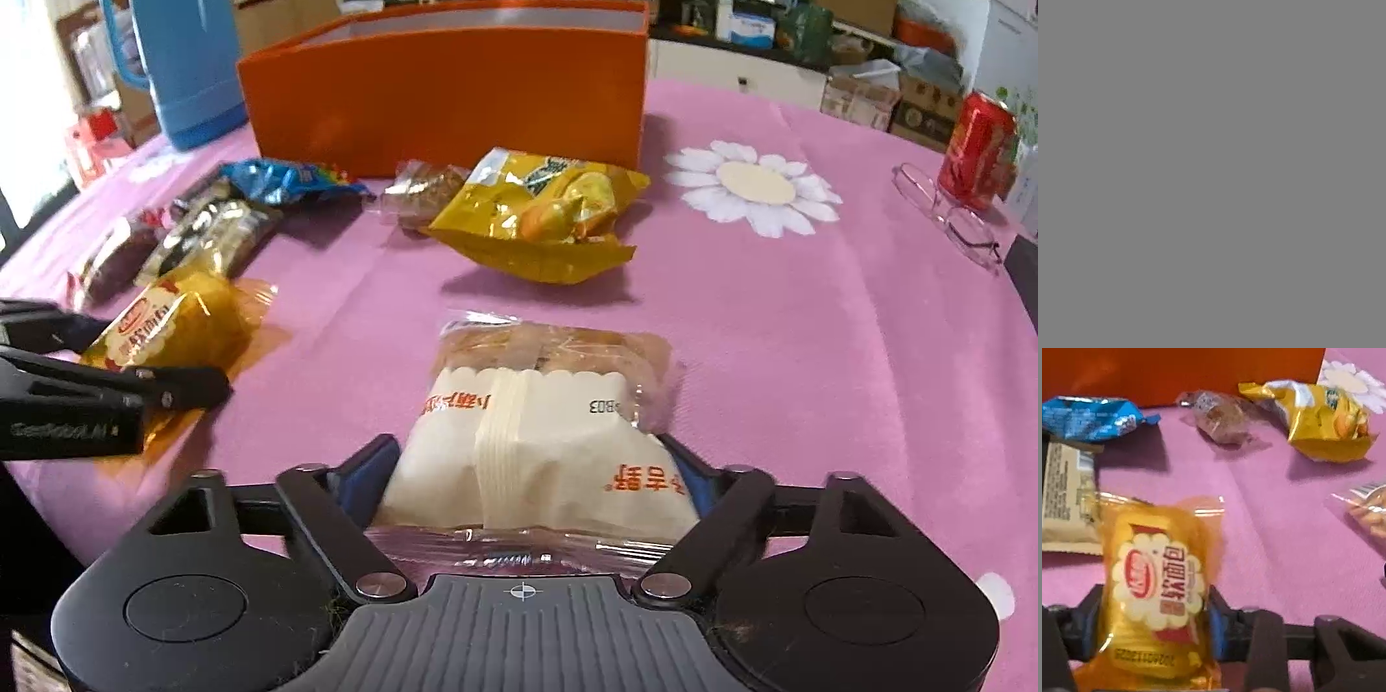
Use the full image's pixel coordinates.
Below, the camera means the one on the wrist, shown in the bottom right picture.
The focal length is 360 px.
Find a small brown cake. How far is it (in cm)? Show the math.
Pixel: (1218, 417)
Endpoints: (1199, 429), (1236, 399)
Span in the image = √((1236 - 1199)² + (429 - 399)²) = 48 px
Actual span ≈ 3.6 cm
Distance from the camera = focal length · actual span / span in the image = 360 · 3.6 / 48 = 27.0 cm
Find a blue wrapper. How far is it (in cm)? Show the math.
Pixel: (1089, 417)
Endpoints: (1086, 443), (1088, 398)
Span in the image = √((1088 - 1086)² + (443 - 398)²) = 45 px
Actual span ≈ 3.0 cm
Distance from the camera = focal length · actual span / span in the image = 360 · 3.0 / 45 = 24.0 cm
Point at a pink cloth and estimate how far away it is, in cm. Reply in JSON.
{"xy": [1248, 484], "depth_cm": 23.5}
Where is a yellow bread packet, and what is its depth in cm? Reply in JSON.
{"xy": [1156, 571], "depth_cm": 13.0}
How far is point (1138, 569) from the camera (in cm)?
12.9
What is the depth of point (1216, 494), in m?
0.226
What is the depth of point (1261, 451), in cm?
26.2
